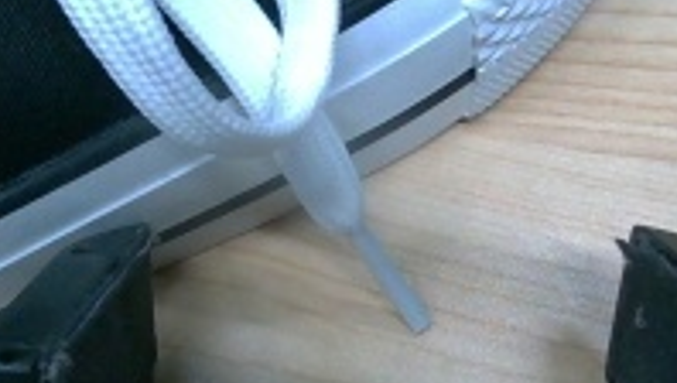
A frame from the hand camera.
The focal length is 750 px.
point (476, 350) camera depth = 10.9 centimeters
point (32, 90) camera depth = 9.3 centimeters
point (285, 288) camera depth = 11.4 centimeters
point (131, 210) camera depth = 9.3 centimeters
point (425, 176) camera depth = 12.5 centimeters
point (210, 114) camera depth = 7.5 centimeters
